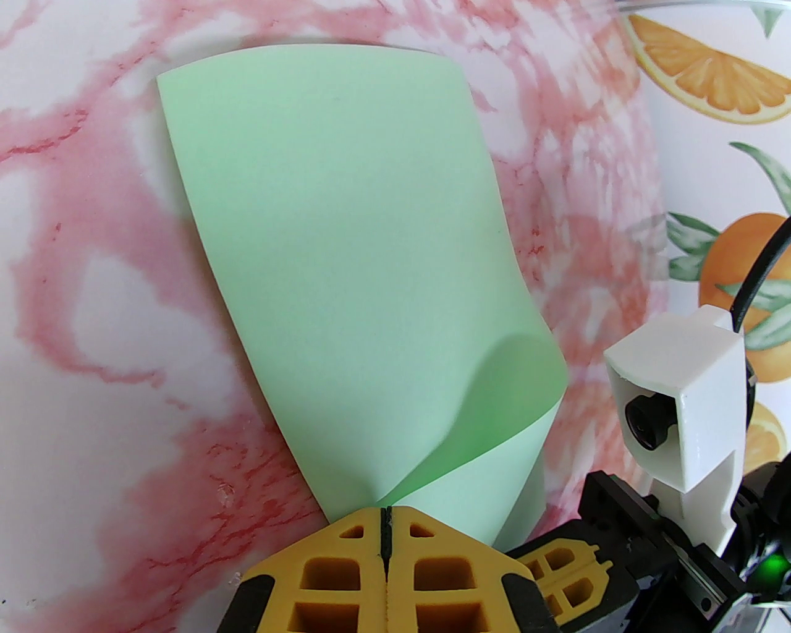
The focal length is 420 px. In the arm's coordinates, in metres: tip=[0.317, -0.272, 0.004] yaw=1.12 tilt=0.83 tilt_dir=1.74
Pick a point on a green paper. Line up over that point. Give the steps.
Green paper: at (338, 178)
Spot straight below the gripper: (358, 509)
Offset right in the picture: about -0.009 m
Offset up in the picture: about 0.074 m
Picture right, in the arm's axes = (cos(yaw), sin(yaw)) = (cos(1.12), sin(1.12)) = (0.436, 0.900)
Picture up, in the arm's axes = (-sin(yaw), cos(yaw)) = (-0.900, 0.436)
Move = offset right * picture right + offset up * picture up = -0.009 * (0.436, 0.900) + 0.074 * (-0.900, 0.436) = (-0.071, 0.024) m
Goal = tip + move = (0.317, -0.272) + (-0.071, 0.024) = (0.246, -0.248) m
Length of the move = sqrt((-0.071)^2 + 0.024^2) = 0.075 m
Lined up already (within 0.02 m)? 0.075 >= 0.02, so no
